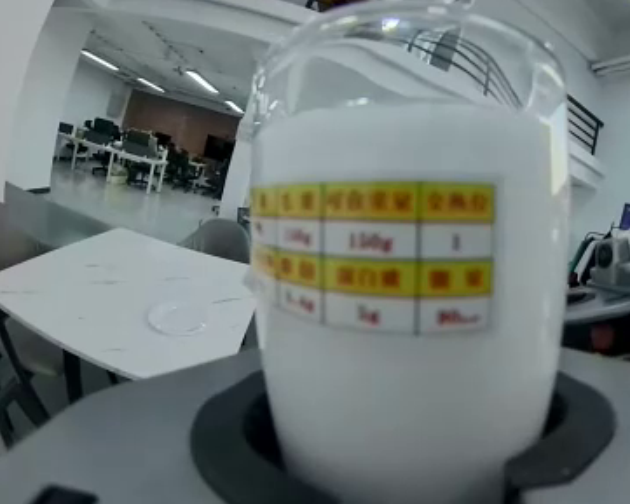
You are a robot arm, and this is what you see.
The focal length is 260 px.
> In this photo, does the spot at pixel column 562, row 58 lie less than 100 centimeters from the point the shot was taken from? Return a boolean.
false
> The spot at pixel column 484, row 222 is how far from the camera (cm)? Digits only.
4.3
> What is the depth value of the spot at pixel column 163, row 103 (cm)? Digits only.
656.4
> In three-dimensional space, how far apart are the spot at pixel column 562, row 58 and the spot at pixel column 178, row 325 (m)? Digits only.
5.710
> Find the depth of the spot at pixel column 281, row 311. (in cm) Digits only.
6.6
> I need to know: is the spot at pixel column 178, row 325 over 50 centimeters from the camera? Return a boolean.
true
